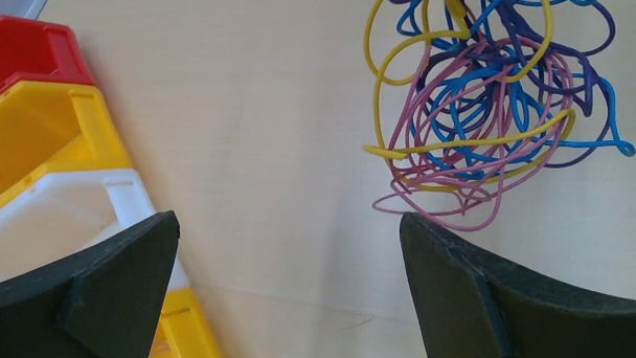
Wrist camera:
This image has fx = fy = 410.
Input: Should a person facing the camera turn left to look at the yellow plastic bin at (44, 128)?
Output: no
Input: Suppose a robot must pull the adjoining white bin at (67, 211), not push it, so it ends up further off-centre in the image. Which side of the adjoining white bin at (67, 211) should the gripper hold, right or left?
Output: left
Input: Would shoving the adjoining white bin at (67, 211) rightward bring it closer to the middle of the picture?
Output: yes
